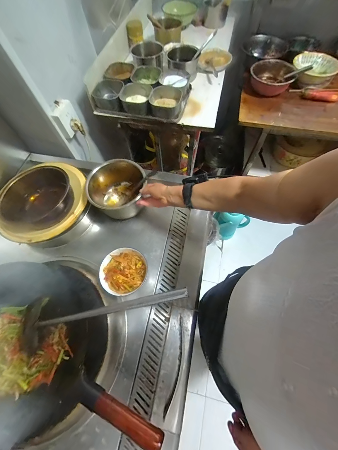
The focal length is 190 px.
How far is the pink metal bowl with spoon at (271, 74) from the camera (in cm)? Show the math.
Edge pixels: (250, 78), (296, 78)
Actual size across the view ≈ 22.0 cm
Size in the image = 296 - 250 = 46 px
Depth = focal length * actual size / size in the image = 190 * 22.0 / 46 = 90.9 cm
